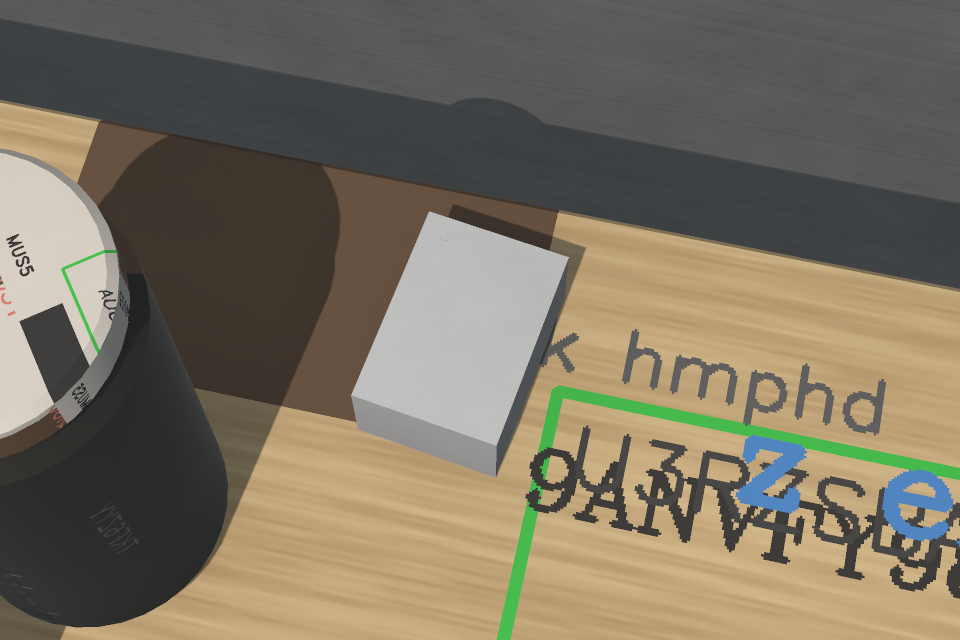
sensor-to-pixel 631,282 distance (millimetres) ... 488
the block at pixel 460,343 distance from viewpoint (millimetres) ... 452
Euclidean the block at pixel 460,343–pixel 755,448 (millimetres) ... 87
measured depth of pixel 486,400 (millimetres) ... 446
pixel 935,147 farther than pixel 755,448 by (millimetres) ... 426
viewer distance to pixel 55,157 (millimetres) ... 504
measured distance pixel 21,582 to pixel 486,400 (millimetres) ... 124
